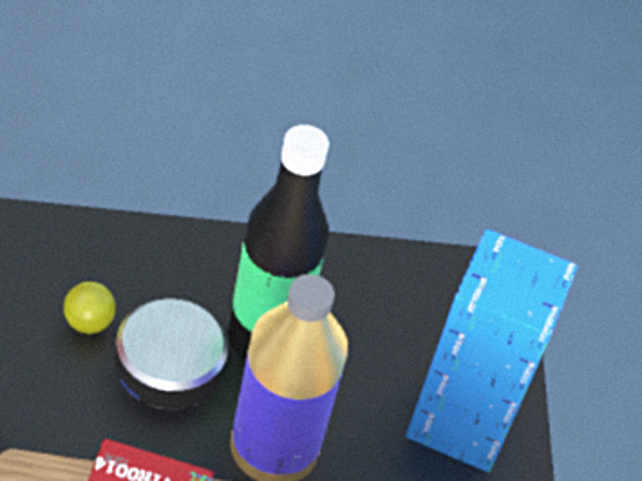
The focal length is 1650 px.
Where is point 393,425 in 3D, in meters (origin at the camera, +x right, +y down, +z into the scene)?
(0.056, 0.143, 1.279)

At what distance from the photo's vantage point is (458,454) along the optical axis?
1264 mm

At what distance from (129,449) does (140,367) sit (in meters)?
0.069

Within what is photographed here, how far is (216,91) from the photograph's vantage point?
2.373 meters

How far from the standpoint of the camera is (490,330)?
1145 mm

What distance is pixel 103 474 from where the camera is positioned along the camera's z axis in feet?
3.866

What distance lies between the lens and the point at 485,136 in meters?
2.395

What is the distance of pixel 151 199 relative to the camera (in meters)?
2.230

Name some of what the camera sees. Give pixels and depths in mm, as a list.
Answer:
- box (490, 349): 1160 mm
- bottle (281, 235): 1180 mm

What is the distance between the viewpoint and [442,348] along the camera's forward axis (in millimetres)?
1179

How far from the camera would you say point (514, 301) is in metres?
1.139

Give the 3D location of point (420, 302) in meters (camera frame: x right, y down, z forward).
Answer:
(0.081, 0.051, 1.358)
